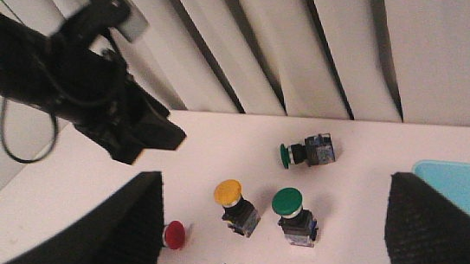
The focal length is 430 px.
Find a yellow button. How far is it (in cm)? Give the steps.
Pixel: (228, 191)
Opposite edges: (214, 192), (241, 192)
Span in pixels = 241 - 214 = 27 px
True span ≈ 3.5 cm
Distance from the camera = focal length · true span / span in pixels = 430 · 3.5 / 27 = 55.7 cm
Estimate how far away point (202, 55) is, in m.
0.733
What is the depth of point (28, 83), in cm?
32.1
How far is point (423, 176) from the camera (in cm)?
47.2
